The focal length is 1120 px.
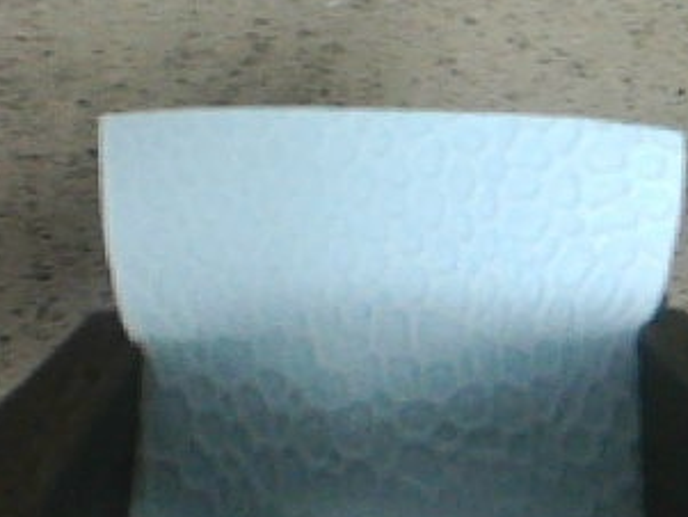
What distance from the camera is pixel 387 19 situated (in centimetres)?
29.0

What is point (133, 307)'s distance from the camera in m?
0.110

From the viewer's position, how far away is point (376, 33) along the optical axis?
0.949 feet

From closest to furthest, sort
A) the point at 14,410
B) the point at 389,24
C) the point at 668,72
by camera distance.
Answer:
the point at 14,410, the point at 389,24, the point at 668,72

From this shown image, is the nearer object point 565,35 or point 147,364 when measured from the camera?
point 147,364

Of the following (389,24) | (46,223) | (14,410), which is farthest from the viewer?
(389,24)

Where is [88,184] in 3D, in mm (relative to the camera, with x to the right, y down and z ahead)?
(-60, -18, 266)

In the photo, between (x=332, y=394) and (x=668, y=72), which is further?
(x=668, y=72)

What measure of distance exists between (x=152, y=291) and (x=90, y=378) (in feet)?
0.037

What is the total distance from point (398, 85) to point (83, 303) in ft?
0.314

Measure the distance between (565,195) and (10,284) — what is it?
0.177 meters

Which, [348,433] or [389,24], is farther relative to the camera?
[389,24]

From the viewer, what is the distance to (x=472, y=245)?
0.112 metres

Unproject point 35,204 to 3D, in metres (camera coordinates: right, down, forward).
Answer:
(-0.071, -0.013, 0.263)

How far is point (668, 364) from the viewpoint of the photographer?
0.103 meters

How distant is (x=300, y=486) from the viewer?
0.362ft

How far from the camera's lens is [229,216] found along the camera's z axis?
0.363 feet

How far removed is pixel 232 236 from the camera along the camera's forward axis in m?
0.111

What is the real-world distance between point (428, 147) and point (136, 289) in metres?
0.032

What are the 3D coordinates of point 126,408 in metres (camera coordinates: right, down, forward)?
(-0.020, 0.013, 0.106)

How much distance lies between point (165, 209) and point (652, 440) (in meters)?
0.051

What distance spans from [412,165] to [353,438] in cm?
2.7

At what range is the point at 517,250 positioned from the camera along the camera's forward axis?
112 millimetres
